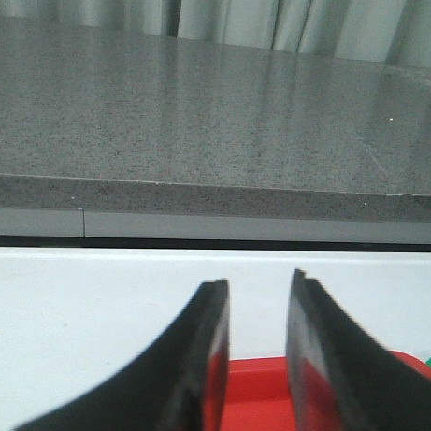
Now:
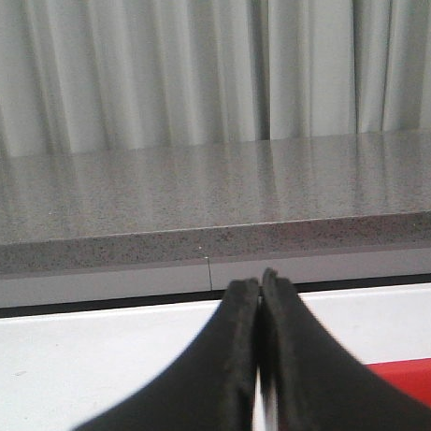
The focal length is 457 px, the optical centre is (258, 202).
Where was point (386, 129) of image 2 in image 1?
[302, 51]
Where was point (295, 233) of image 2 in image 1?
[183, 195]
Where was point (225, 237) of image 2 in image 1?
[104, 190]
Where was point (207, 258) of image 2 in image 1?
[80, 209]
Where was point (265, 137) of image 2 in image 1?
[172, 34]
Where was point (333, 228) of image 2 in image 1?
[222, 195]
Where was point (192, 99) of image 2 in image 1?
out of view
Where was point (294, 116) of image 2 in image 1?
[208, 19]
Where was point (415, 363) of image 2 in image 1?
[271, 362]
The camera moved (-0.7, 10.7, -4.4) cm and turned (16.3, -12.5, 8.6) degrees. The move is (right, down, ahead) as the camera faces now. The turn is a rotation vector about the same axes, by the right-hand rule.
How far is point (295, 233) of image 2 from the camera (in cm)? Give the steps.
Same point in image 1: (183, 195)
Lens distortion: small
Corrected for the turn = (183, 195) rotated by (-16.3, 12.5, -8.6) degrees = (293, 332)
Parallax in y = 332 − 233 = 99 px
Pixels from centre = 332 − 202 = 130 px
Depth = (focal length × move down − pixels from centre × move ahead) ÷ parallax = (457 × 10.7 − 130 × (-4.4)) ÷ 99 = (4889.9 − (-572)) ÷ 99 = 5461.9 ÷ 99 = 55.2 cm
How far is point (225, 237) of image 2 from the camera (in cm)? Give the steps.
Same point in image 1: (104, 190)
Lens distortion: small
Corrected for the turn = (104, 190) rotated by (-16.3, 12.5, -8.6) degrees = (215, 336)
Parallax in y = 336 − 237 = 99 px
Pixels from centre = 336 − 202 = 134 px
Depth = (focal length × move down − pixels from centre × move ahead) ÷ parallax = (457 × 10.7 − 134 × (-4.4)) ÷ 99 = (4889.9 − (-589.6)) ÷ 99 = 5479.5 ÷ 99 = 55.3 cm
